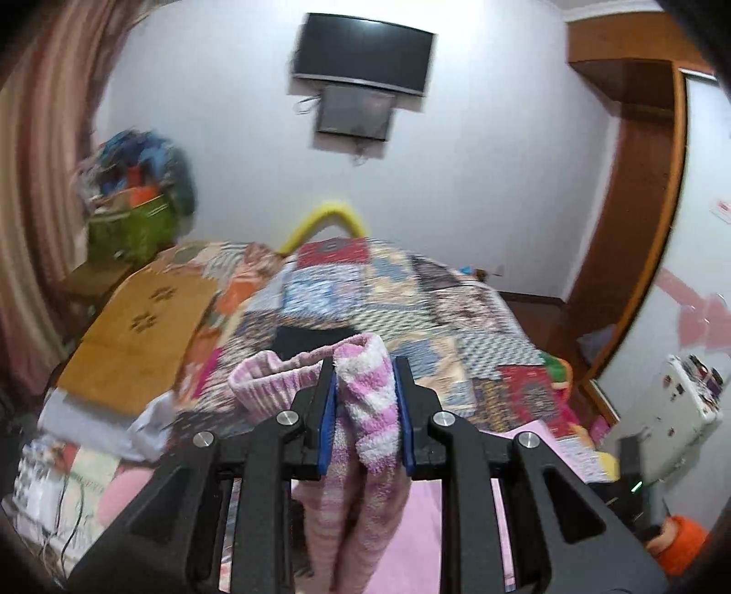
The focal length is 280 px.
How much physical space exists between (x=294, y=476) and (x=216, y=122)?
1.741 meters

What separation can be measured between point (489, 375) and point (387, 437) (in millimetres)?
534

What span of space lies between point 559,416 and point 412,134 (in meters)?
1.523

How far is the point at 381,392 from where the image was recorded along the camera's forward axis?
0.099 meters

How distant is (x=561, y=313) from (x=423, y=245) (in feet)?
5.000

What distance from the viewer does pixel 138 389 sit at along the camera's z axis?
414 mm

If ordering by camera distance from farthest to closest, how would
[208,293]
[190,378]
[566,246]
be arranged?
[566,246] > [208,293] > [190,378]

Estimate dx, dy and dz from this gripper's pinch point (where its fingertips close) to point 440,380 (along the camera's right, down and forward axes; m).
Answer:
(0.141, 0.128, 0.375)

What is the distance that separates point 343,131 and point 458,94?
74.0 centimetres

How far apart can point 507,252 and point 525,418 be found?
5.745 feet

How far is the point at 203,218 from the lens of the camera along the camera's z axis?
149.1 cm

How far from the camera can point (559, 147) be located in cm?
149.8

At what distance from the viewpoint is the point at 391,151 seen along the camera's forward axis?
4.786ft

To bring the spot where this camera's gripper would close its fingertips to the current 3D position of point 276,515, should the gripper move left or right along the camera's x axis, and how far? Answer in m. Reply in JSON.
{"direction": "left", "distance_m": 0.020}

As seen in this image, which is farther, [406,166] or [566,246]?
[566,246]

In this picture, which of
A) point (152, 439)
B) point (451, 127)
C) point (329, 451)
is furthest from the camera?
point (451, 127)

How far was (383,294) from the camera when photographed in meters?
0.779

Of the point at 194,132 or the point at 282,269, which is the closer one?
the point at 282,269

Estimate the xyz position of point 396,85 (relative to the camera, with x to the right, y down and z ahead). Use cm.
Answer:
(15.7, -109.8, 116.7)

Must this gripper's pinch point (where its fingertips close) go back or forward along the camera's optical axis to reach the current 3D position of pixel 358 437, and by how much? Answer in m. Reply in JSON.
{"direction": "back", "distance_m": 0.038}

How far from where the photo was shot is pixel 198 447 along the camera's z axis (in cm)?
6.1

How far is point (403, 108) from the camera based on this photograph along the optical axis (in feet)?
4.331

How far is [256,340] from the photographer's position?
0.605 metres

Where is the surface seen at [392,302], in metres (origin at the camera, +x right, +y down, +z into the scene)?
(0.071, 0.019, 0.761)

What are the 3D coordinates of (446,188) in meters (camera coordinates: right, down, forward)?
(0.496, -0.665, 1.616)

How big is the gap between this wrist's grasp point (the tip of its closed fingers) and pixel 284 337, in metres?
0.473

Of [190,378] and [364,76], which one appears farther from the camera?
[364,76]
